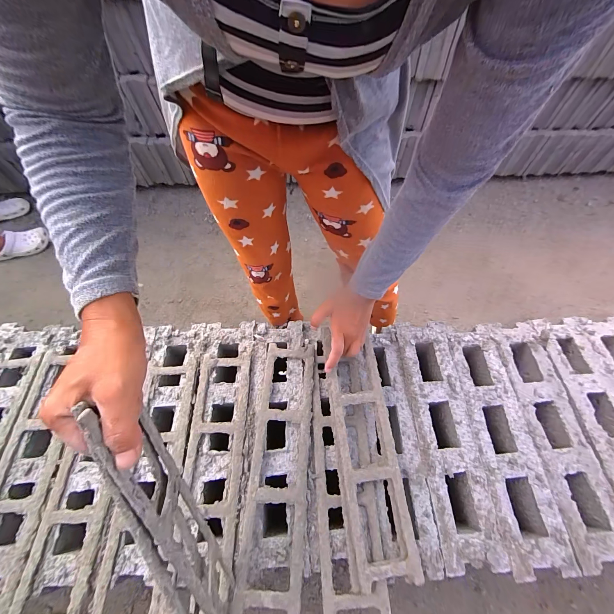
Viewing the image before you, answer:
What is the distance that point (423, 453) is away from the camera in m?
0.462

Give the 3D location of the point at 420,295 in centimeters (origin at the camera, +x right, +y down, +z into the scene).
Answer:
(48.2, -4.8, 119.3)

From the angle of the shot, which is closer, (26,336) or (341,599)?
(341,599)

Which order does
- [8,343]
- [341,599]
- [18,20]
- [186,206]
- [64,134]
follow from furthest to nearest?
[186,206] > [8,343] > [341,599] > [64,134] > [18,20]

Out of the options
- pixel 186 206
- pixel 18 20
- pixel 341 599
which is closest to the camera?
pixel 18 20

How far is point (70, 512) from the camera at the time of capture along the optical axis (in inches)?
16.61

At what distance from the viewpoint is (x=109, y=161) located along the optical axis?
28.5 cm

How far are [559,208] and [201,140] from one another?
1.786m

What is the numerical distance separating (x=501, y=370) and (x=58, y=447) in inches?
30.72

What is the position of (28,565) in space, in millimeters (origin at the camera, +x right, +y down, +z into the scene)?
(-381, 355, 393)

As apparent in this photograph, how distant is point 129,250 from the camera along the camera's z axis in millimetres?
284

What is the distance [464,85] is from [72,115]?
33.5 cm

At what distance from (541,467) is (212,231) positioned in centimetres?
137.0

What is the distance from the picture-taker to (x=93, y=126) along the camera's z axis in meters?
0.276

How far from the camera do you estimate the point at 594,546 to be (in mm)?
391

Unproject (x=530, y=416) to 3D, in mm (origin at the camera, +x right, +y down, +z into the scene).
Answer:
(400, 197, 489)

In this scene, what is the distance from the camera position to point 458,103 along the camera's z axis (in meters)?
0.260

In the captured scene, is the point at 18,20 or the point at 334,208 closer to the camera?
the point at 18,20

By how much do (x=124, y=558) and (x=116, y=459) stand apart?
32.5 cm

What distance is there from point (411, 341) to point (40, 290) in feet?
4.740

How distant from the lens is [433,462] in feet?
1.493

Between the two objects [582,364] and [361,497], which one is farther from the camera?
[582,364]

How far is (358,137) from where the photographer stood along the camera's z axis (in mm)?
454
